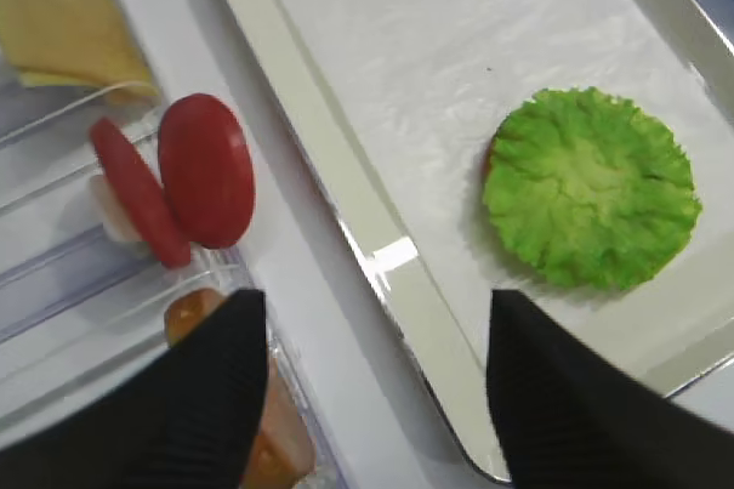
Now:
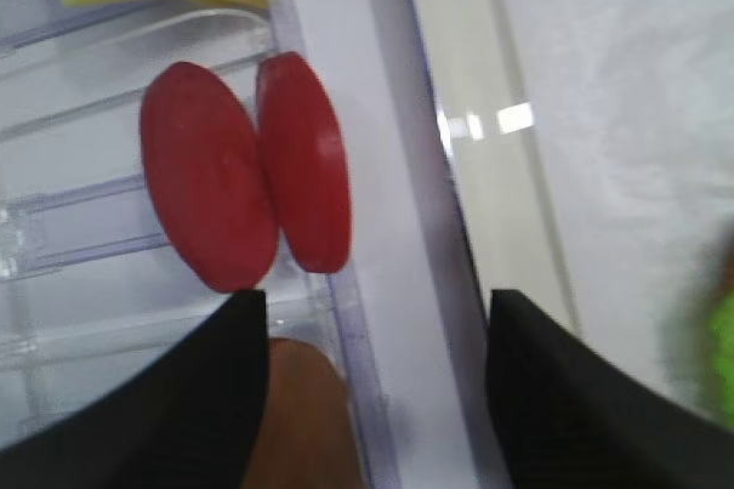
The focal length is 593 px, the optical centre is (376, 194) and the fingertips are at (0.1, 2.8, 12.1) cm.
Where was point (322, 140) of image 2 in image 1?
[232, 137]
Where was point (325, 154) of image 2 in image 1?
[234, 147]
